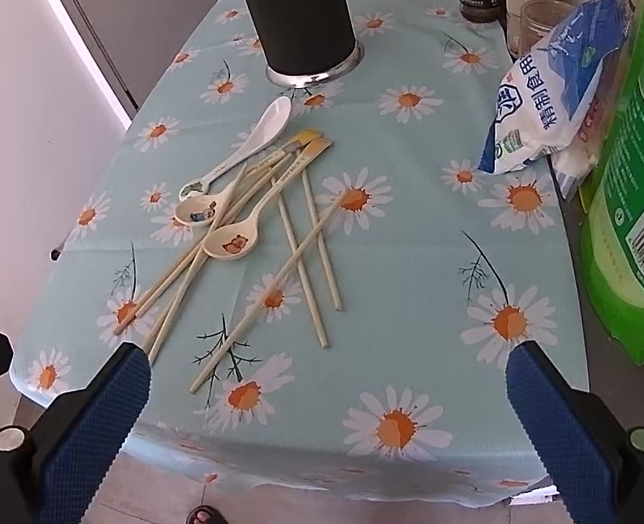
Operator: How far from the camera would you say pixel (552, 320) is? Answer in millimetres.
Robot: 258 millimetres.
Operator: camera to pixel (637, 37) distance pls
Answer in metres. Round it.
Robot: Estimated at 0.18 metres.
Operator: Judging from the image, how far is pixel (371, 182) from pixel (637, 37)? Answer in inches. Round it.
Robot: Around 9 inches, point to point.
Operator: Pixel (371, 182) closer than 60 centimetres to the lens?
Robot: Yes
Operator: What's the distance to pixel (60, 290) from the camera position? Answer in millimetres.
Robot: It's about 380 millimetres away.
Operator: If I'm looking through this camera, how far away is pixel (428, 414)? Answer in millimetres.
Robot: Maybe 248 millimetres.
